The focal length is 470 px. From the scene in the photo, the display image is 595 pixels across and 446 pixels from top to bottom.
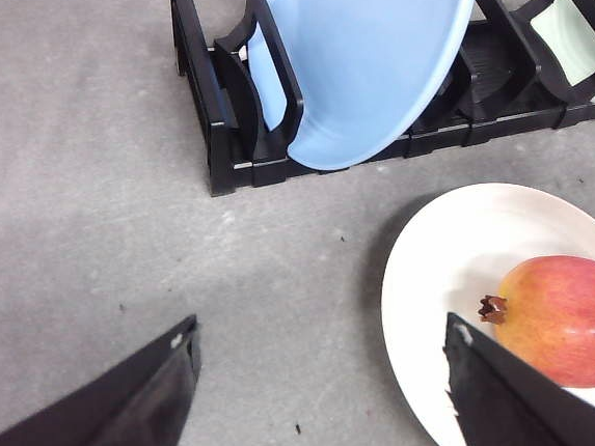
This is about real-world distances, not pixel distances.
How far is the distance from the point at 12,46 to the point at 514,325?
0.397 meters

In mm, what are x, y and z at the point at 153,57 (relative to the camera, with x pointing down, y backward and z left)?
(-130, -375, 112)

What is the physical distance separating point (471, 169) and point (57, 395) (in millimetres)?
323

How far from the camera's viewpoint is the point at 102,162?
0.330 metres

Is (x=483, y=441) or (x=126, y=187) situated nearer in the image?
(x=483, y=441)

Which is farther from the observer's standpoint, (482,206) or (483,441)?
(482,206)

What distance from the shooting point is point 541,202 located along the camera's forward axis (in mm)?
343

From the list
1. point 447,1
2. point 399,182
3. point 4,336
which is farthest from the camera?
point 399,182

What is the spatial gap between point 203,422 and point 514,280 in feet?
0.665

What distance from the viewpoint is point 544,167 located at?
1.272 ft

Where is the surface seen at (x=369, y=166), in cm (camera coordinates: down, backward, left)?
(-4.4, -36.3, -5.6)

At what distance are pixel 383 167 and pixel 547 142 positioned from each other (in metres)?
0.156

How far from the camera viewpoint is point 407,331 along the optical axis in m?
0.299

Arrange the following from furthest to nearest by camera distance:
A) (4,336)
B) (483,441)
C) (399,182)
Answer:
(399,182)
(4,336)
(483,441)

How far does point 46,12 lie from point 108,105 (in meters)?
0.102

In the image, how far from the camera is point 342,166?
0.912 feet

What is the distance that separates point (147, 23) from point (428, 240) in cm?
28.2

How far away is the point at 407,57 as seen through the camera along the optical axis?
24.8 centimetres

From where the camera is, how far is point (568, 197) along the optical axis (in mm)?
378

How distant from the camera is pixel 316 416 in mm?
281

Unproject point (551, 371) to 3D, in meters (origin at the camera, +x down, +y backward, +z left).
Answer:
(0.083, -0.259, -0.142)

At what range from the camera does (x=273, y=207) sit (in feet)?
1.099

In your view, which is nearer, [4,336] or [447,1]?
[447,1]
